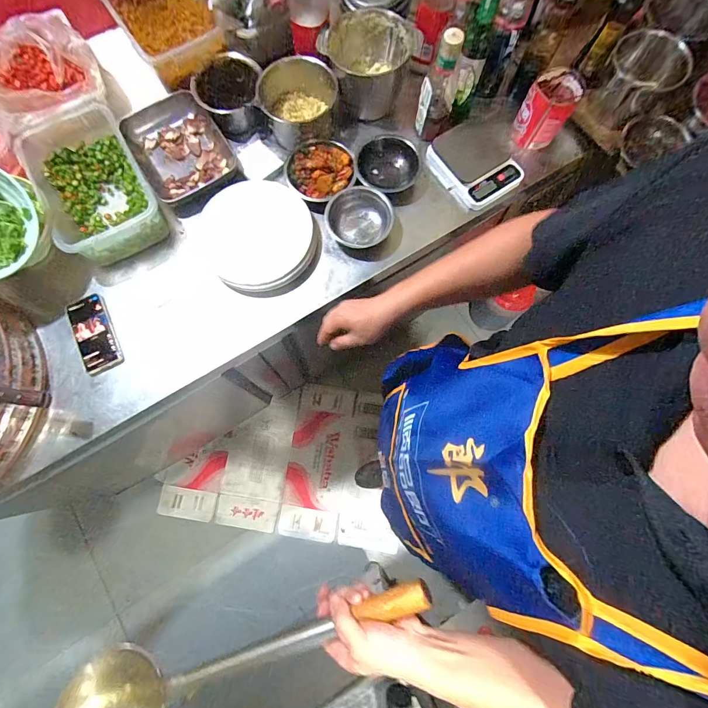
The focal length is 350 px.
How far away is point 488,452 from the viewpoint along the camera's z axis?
0.989 ft

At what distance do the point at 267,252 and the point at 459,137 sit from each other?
525 millimetres

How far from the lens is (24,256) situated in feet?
2.181

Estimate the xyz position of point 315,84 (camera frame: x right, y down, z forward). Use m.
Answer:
(-0.089, -0.607, 0.816)

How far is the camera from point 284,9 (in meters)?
0.743

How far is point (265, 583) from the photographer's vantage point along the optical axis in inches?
49.21

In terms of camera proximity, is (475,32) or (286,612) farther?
(286,612)

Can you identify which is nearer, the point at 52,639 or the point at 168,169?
the point at 168,169

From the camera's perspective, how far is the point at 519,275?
0.472 meters

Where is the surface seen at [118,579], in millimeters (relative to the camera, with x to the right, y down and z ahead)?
(-914, 874, 1298)

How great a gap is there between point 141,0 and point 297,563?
167.7 cm

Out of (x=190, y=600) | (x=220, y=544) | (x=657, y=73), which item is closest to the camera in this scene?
(x=657, y=73)

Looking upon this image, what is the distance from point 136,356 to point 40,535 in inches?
51.20

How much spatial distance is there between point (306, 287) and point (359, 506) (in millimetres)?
949

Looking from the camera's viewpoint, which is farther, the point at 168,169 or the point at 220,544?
the point at 220,544

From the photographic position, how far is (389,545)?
51.58 inches

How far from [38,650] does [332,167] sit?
1966mm

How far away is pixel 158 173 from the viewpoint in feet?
2.668

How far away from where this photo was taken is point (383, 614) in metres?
0.398

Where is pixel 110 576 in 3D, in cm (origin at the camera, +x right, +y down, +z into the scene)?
(-94.5, 86.6, 129.9)

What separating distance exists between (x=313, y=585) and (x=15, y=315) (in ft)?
3.971

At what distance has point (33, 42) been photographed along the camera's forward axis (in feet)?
2.458

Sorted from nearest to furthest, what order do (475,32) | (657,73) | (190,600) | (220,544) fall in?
(475,32), (657,73), (190,600), (220,544)
